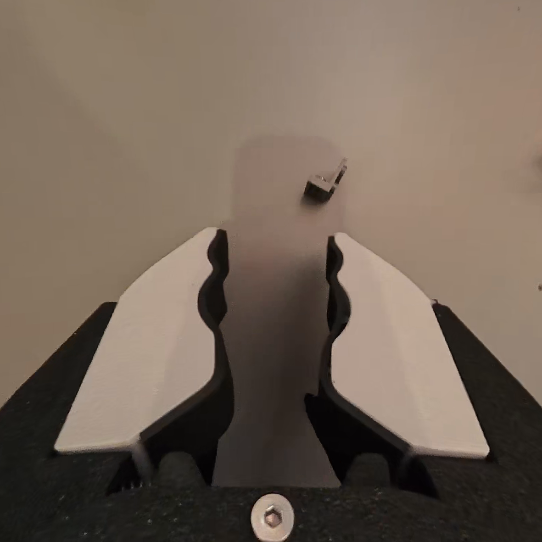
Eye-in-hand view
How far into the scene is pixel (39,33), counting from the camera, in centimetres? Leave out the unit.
17
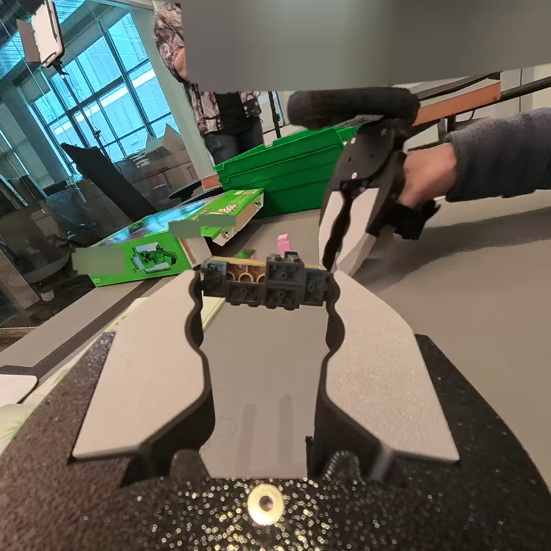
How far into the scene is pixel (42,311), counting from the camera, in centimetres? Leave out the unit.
291
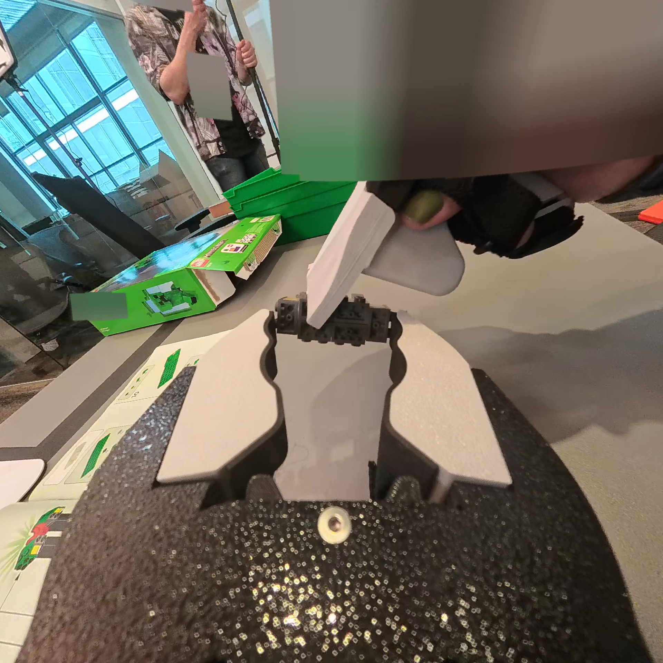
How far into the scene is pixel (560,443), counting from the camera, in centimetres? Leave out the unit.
14
